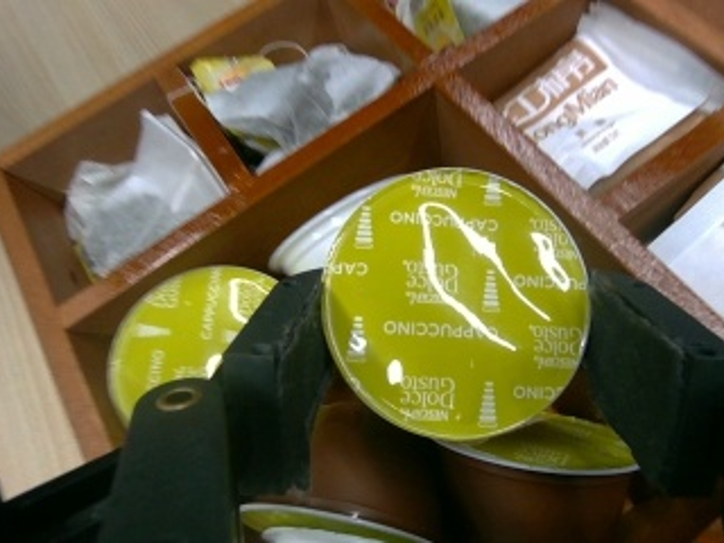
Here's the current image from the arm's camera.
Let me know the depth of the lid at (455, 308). 8.5 centimetres
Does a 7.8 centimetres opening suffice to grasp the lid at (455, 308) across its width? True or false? true
